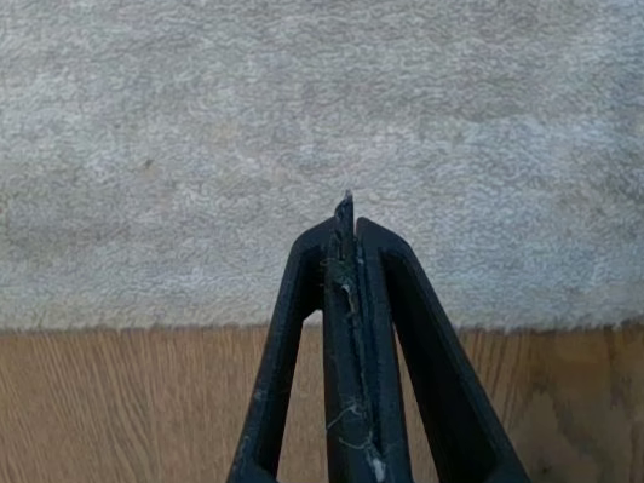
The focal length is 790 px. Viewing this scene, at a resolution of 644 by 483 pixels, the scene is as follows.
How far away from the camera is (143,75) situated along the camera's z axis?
0.449m

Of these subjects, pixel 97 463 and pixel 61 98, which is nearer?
pixel 61 98

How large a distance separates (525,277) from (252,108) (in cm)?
19.7

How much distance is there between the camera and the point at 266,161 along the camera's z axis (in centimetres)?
47.0

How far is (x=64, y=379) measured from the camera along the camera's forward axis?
53.1 centimetres

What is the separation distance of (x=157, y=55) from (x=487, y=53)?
186 mm

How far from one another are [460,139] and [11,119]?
10.44 inches

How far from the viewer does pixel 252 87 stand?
1.490ft

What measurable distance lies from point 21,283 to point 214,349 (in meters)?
0.134

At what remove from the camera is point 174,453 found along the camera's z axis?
55.5 centimetres

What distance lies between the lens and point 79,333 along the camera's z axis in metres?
0.516

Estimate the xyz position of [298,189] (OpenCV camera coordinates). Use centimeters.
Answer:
(-1.6, -3.1, 47.7)

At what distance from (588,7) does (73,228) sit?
32.7 cm

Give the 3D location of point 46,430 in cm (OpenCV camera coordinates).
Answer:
(-20.1, 13.7, 54.8)

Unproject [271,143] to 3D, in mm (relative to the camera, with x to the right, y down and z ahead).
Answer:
(-31, -58, 466)

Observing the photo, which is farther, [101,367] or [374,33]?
[101,367]

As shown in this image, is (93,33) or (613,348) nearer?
(93,33)

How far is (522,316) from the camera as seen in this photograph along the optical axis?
19.61 inches

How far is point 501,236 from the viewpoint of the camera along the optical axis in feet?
1.587

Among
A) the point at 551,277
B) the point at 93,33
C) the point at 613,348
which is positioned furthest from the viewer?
the point at 613,348

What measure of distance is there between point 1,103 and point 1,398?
0.214 m

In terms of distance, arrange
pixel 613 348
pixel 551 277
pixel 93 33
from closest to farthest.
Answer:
pixel 93 33 → pixel 551 277 → pixel 613 348

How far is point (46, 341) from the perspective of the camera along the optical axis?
52.0 cm
